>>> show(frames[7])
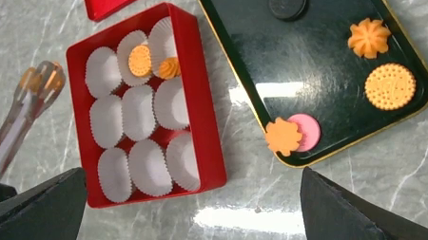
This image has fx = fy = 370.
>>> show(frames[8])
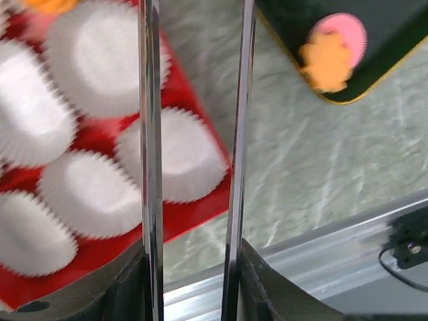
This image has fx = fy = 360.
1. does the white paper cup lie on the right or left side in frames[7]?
left
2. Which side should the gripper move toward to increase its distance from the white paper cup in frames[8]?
right
